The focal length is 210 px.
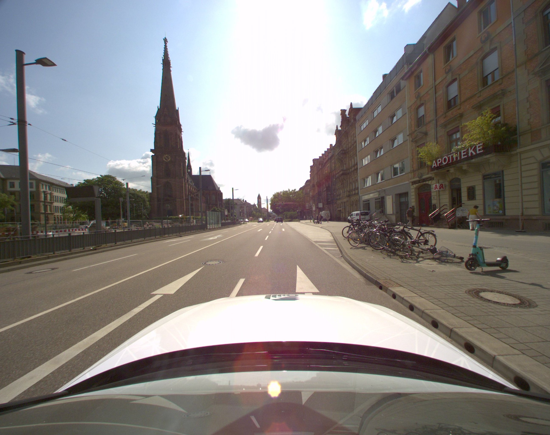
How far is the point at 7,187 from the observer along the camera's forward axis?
7476 cm

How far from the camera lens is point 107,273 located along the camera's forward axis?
6.07 m

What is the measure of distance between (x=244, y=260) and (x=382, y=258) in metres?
4.63

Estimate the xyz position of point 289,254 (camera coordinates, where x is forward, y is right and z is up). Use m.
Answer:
(8.50, 0.46, -1.54)

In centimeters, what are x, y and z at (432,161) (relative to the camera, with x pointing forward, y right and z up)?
(1684, 1260, 438)

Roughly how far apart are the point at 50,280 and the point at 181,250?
16.2ft

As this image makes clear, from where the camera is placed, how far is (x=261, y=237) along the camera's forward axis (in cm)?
1600

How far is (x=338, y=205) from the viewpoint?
47.8 meters

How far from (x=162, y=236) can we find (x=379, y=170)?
27.2m

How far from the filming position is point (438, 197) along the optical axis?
17.5 metres

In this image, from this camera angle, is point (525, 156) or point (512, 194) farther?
point (512, 194)

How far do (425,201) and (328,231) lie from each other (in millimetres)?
10076

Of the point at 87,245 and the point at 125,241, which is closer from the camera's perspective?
the point at 87,245

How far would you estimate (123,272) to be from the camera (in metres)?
6.00

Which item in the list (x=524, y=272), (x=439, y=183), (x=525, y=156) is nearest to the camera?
(x=524, y=272)

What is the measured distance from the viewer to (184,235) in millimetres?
21556

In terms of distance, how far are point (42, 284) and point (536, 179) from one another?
2080cm

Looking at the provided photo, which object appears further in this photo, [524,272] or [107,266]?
[107,266]

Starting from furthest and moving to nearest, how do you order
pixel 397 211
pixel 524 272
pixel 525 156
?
pixel 397 211 > pixel 525 156 > pixel 524 272

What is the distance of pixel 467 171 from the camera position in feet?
48.7

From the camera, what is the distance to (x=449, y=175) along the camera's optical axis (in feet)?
53.8

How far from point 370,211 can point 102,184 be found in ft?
278

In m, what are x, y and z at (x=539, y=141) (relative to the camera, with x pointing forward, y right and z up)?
(10.72, 13.57, 3.85)
